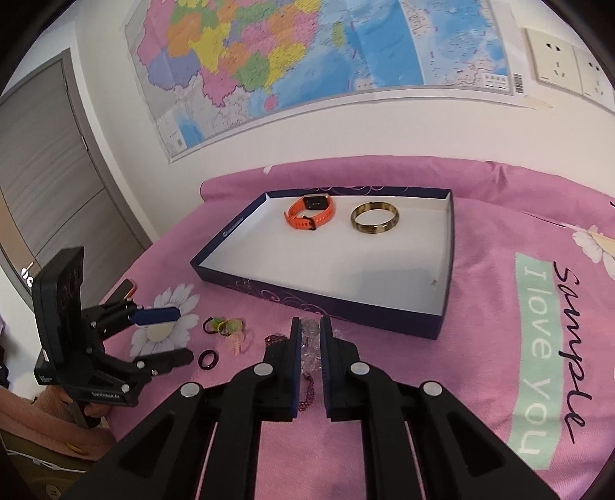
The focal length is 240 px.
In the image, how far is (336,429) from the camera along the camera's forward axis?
130 mm

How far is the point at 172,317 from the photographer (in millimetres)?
229

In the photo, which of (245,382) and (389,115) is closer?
(245,382)

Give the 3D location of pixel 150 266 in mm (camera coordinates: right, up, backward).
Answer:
(-323, -1, -400)

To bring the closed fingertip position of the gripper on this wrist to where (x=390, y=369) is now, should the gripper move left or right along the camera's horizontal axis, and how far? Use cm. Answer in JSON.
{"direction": "right", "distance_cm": 5.8}

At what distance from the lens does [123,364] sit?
0.436ft

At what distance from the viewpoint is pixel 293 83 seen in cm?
31.7

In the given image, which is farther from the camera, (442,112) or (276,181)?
(276,181)

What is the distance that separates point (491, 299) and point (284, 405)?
0.19m

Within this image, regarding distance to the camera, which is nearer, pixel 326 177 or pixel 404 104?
pixel 404 104

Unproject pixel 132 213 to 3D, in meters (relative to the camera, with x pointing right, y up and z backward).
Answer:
(-1.091, 0.326, -1.122)

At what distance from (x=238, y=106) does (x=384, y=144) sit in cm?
31.5

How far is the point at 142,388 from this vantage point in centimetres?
13.4

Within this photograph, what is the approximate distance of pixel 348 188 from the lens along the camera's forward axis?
12.27 inches

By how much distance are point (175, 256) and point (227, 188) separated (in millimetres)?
248

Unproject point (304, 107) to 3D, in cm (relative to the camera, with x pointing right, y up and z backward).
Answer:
(-0.9, 27.8, -34.7)

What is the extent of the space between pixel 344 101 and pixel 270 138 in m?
0.18

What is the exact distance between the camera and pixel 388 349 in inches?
6.43

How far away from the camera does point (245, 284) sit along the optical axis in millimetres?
237

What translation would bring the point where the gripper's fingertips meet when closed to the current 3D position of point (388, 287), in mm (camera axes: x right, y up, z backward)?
(71, 17, -76)

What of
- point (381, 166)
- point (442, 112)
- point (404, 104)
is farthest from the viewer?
point (381, 166)

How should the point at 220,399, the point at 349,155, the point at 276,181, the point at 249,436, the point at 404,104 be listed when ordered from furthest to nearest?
1. the point at 276,181
2. the point at 349,155
3. the point at 404,104
4. the point at 220,399
5. the point at 249,436

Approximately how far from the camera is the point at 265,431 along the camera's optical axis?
139 mm

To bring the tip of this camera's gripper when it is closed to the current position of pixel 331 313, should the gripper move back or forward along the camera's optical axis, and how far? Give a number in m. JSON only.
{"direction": "forward", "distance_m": 0.066}

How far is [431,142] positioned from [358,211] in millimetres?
166

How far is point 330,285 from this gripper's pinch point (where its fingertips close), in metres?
0.10

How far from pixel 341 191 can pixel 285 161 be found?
0.20 metres
